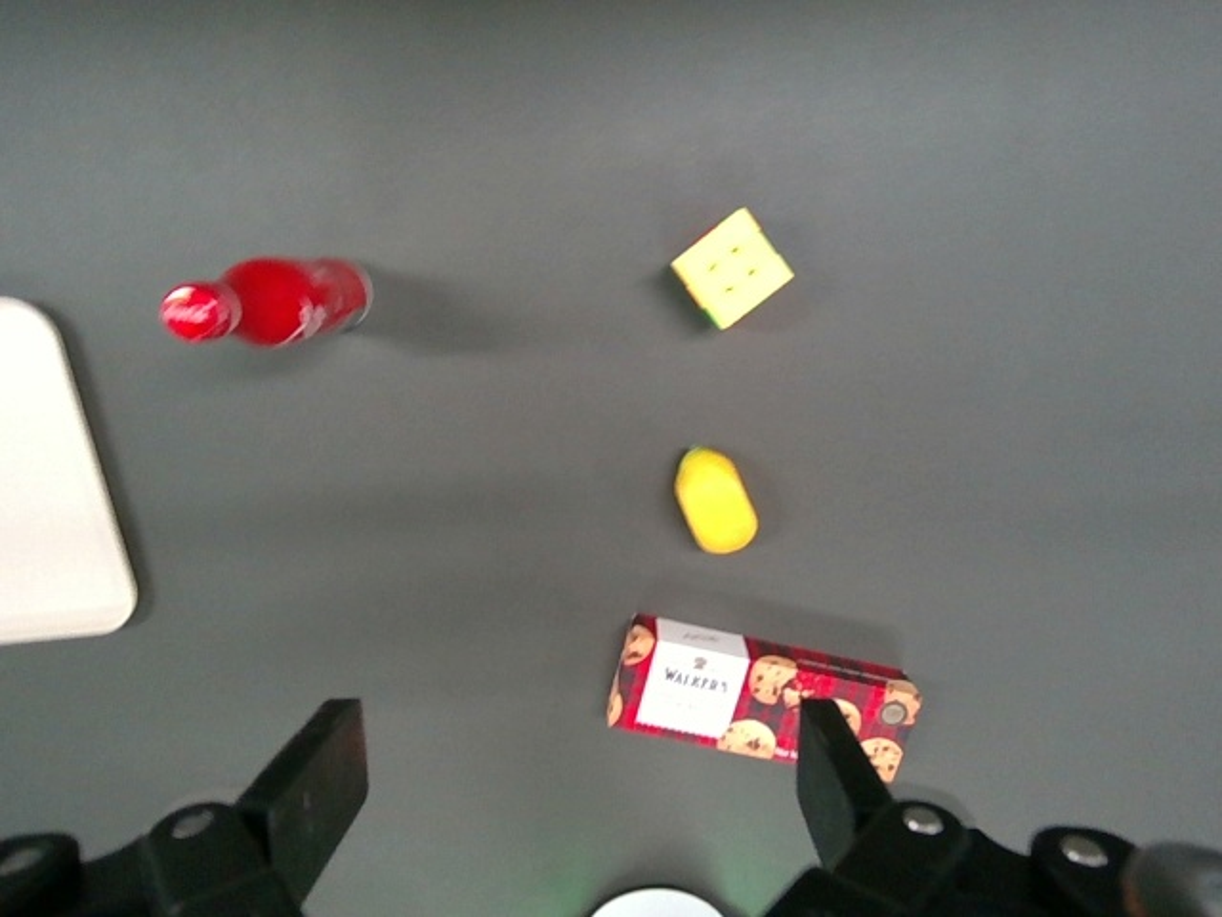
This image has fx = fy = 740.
If things can only be pushed leftward in the camera's view, which of the puzzle cube near (732, 268) or the bottle near (270, 300) should be pushed to widen the gap between them?
Answer: the bottle
If something struck the bottle near (270, 300) on its right as seen in the photo, would the bottle near (270, 300) move toward the edge or the middle of the frame?
Answer: the edge
